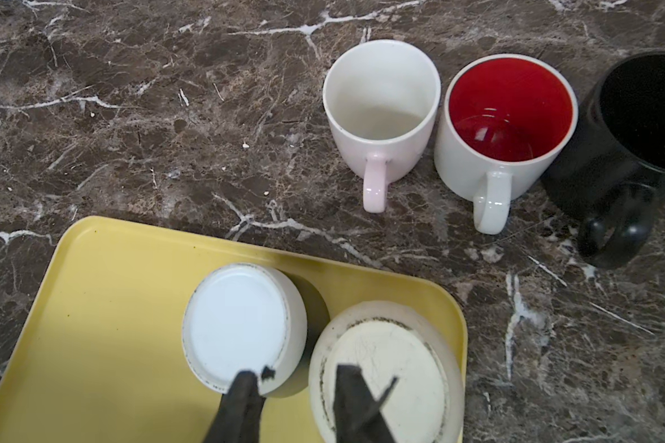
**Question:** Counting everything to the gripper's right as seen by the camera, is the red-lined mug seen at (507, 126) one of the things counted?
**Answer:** Yes

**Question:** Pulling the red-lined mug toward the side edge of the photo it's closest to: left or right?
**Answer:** Right

